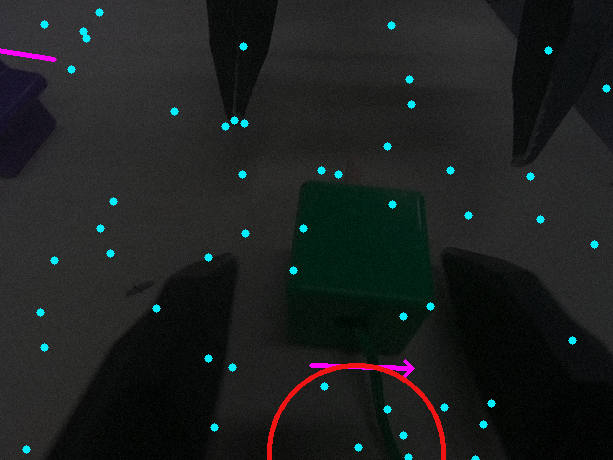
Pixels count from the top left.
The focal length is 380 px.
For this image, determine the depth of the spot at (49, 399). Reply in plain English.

The depth is 8.1 centimetres.

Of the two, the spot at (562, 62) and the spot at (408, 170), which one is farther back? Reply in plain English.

The spot at (408, 170) is further away.

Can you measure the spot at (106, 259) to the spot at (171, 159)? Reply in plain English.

4.2 centimetres or so.

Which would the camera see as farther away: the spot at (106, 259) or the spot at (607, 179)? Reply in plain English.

The spot at (607, 179), I'd say.

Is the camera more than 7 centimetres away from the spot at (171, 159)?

Yep.

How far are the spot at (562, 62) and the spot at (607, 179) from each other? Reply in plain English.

The distance is about 7.1 centimetres.

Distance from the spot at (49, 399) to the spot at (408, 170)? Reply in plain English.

It comes to 11.7 centimetres.

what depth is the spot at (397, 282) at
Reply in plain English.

I'd estimate 7.4 centimetres.

